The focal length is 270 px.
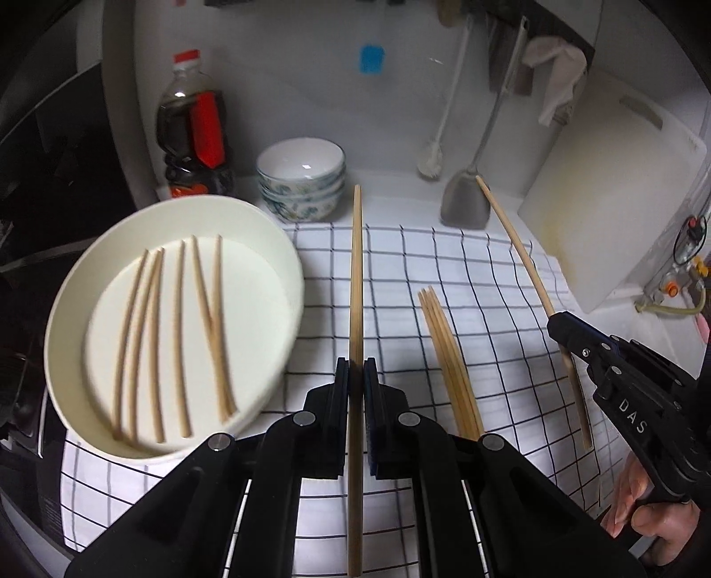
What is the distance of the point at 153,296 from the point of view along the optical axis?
24.1 cm

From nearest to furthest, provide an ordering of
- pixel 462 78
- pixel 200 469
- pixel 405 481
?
pixel 200 469 < pixel 405 481 < pixel 462 78

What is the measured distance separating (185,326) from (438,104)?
0.45 meters

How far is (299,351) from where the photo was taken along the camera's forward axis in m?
0.26

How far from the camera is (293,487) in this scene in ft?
0.17

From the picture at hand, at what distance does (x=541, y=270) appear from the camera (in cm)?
38.1

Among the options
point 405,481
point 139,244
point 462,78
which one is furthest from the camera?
point 462,78

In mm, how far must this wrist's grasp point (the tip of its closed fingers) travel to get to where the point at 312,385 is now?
129

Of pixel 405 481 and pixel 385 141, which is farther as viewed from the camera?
pixel 385 141

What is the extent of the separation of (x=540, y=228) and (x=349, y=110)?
1.378 feet

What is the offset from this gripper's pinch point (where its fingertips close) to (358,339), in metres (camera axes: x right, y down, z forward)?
(0.002, -0.013, 0.006)

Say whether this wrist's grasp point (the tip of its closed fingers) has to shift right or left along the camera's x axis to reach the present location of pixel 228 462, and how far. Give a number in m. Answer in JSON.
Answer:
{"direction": "left", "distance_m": 0.033}

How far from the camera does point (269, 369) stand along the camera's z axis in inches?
8.79

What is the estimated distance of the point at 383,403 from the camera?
8.8 centimetres

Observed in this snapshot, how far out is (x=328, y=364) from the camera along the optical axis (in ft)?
0.85

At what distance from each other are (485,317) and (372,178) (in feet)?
0.93

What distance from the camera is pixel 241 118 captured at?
1.021 ft

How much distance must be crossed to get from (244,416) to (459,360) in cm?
22.1

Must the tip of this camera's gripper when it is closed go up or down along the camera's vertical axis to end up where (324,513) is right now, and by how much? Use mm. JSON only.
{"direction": "down", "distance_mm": 144}

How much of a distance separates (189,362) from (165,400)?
44mm

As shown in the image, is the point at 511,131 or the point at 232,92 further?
the point at 511,131

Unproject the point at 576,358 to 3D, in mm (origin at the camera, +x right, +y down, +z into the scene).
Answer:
(323, 89, 295)

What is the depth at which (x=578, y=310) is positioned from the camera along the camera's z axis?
1.180 ft

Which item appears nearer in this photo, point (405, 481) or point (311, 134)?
point (405, 481)

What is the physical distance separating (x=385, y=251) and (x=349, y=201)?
13.6cm

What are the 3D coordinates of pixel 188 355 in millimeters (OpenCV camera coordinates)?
(-155, 54, 216)

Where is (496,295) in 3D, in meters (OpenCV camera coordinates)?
(0.196, -0.003, 0.346)
